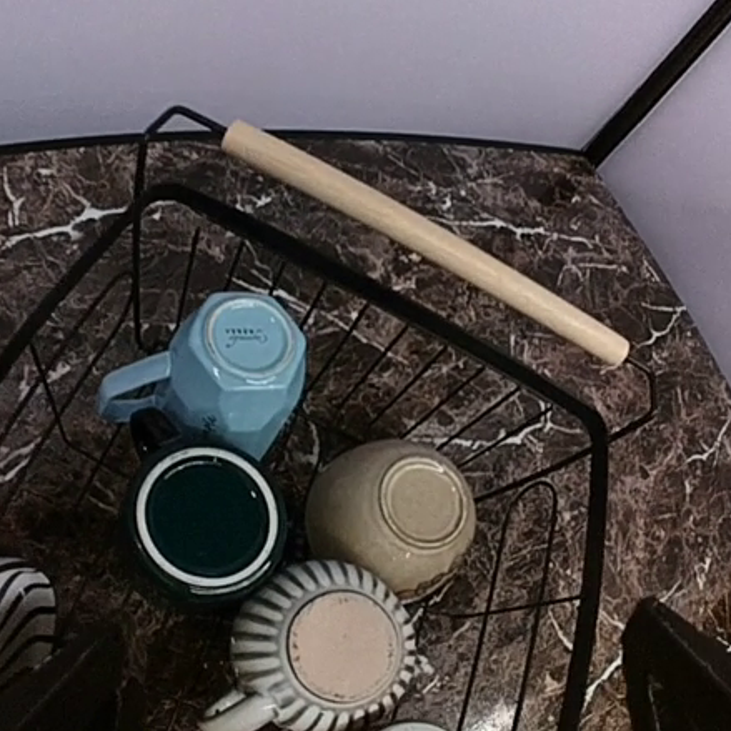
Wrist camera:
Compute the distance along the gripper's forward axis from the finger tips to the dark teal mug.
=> 139 millimeters
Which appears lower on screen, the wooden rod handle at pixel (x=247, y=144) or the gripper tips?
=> The gripper tips
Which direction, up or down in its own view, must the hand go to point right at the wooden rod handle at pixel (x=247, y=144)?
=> Up
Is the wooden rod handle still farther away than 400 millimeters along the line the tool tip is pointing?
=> Nope
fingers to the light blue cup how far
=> 196 millimeters
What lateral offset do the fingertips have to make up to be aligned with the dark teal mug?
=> 84 millimeters to the left
